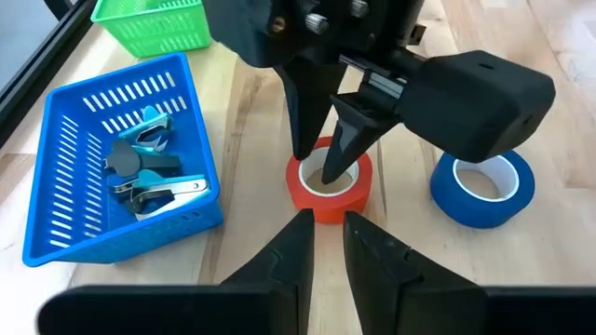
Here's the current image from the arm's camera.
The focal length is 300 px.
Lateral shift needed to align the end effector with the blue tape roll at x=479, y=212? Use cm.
11 cm to the right

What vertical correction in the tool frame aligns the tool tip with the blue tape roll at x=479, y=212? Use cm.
4 cm down

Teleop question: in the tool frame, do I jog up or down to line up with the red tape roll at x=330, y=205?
down

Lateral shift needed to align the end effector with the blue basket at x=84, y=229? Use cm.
16 cm to the left

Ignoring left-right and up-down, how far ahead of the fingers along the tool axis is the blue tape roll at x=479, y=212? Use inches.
~3 in

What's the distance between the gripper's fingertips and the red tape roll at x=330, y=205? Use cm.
~9 cm

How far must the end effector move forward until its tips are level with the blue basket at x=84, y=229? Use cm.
~9 cm

